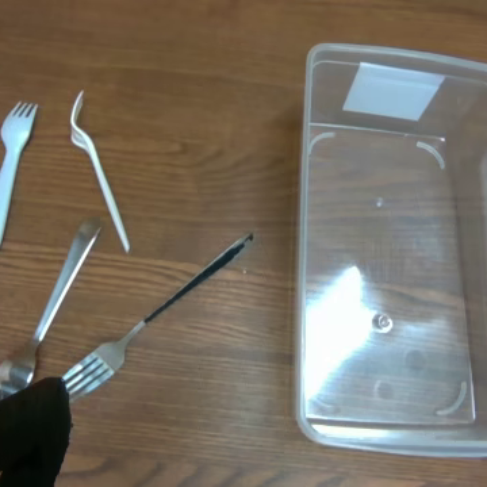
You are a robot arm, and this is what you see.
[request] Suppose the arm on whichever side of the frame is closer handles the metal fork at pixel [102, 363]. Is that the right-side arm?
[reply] no
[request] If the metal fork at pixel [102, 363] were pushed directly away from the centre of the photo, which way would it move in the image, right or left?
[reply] left
